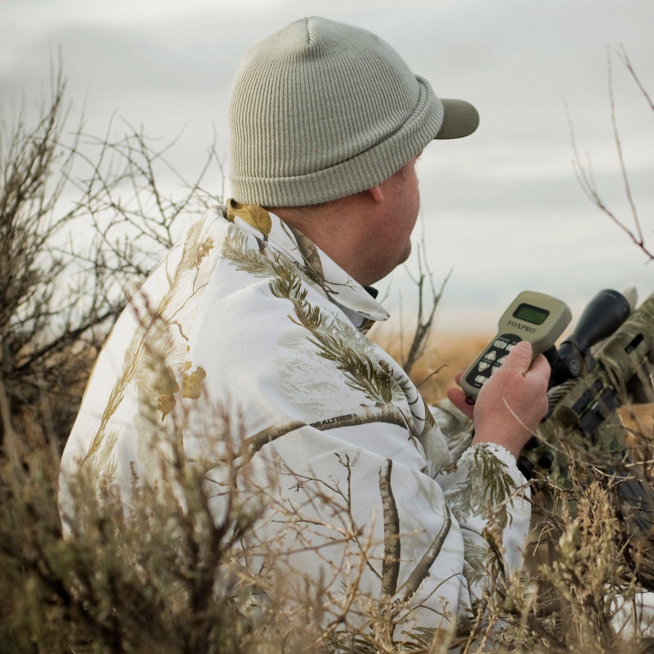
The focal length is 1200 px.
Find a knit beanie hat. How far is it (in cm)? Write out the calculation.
Location: (329, 115)
Edge pixels: (231, 133), (469, 104)
Apparent size = √((469 − 231)² + (133 − 104)²) = 240 px
True size ≈ 27.3 cm
Distance from the camera = focal length × true size ÷ apparent size = 1200 × 27.3 ÷ 240 = 136.5 cm
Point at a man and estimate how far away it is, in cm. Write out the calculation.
Location: (312, 348)
Edge pixels: (263, 42), (362, 623)
Apparent size = √((362 − 263)² + (623 − 42)²) = 589 px
True size ≈ 60.0 cm
Distance from the camera = focal length × true size ÷ apparent size = 1200 × 60.0 ÷ 589 = 122.2 cm
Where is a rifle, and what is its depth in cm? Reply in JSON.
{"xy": [619, 380], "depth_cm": 157.1}
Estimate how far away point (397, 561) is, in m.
1.134
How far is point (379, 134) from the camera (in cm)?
137.0
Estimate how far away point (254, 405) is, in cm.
113.5
